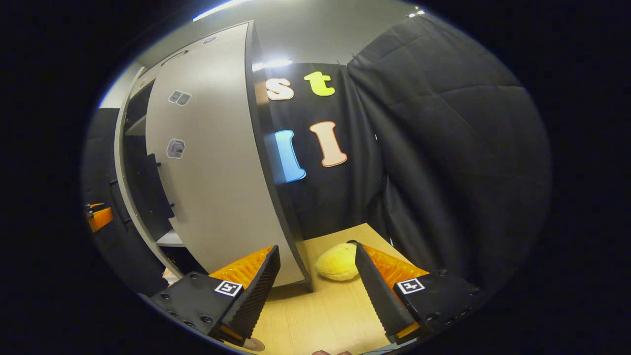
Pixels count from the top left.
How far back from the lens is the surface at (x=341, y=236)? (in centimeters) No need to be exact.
It's roughly 79 cm from the lens.
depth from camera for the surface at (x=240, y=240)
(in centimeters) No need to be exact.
29 cm from the camera.
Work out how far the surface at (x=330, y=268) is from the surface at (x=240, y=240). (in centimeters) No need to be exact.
34 cm or so.
